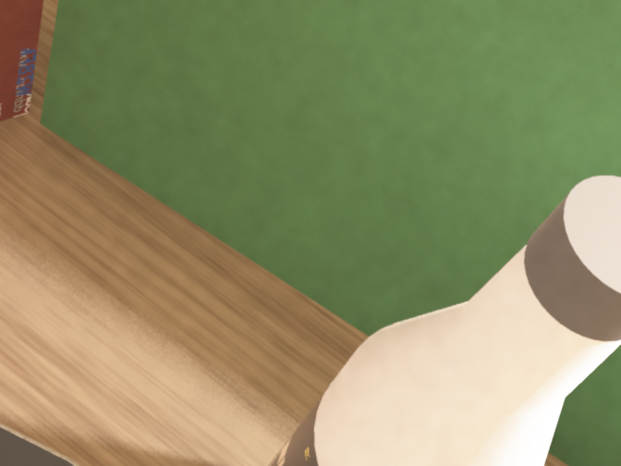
Point (371, 324) is less than 1000 millimetres from camera, true?

yes

how far away is point (65, 25) from point (209, 398)

160 millimetres

What is the depth value of point (209, 398)?

418 millimetres

For this image, determine the depth of point (252, 156).

412 millimetres

between point (394, 104) and point (568, 447) which is further from camera

point (568, 447)

Looking at this photo, what's the depth of point (103, 27)?

401 millimetres

Distance of point (65, 25) from the lens?

411 millimetres

